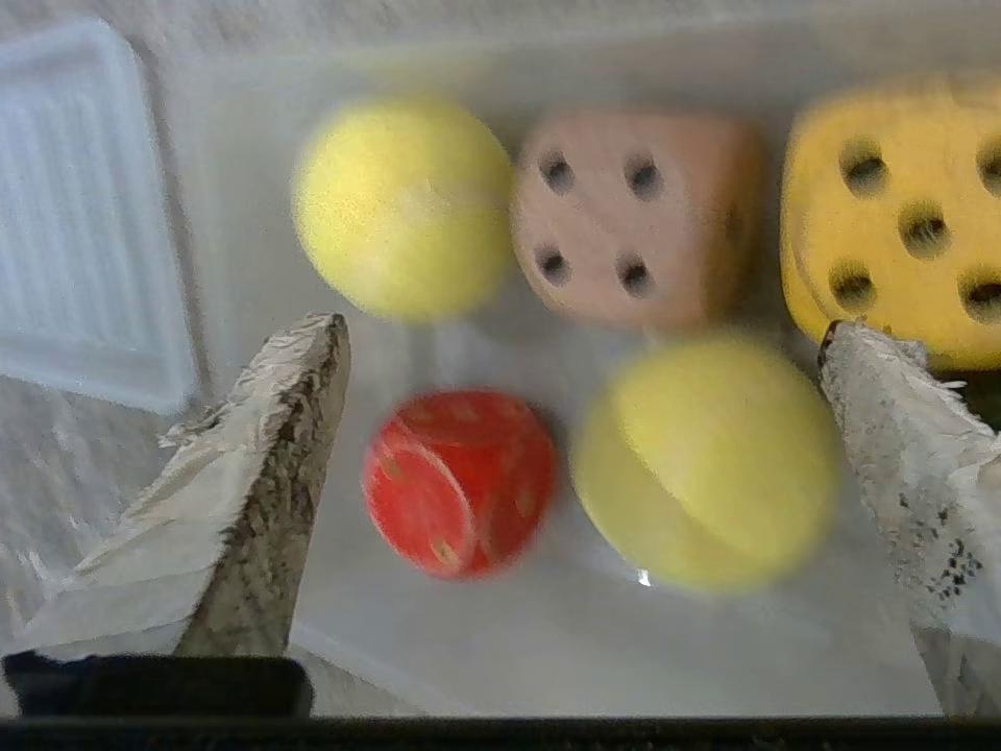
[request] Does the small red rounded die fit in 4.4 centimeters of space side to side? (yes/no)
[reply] no
